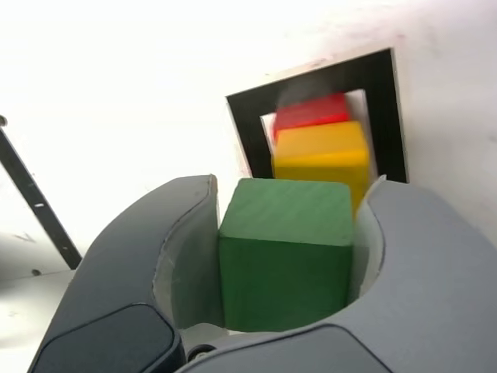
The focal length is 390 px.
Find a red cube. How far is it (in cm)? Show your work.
Location: (311, 111)
Endpoints: (273, 124), (347, 105)
Size in the image = sqrt((347 - 273)**2 + (124 - 105)**2) = 76 px
True size ~ 4.1 cm
Depth = focal length * true size / size in the image = 390 * 4.1 / 76 = 21.0 cm
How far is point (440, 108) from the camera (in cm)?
22.2
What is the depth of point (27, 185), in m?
0.313
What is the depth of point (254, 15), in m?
0.216
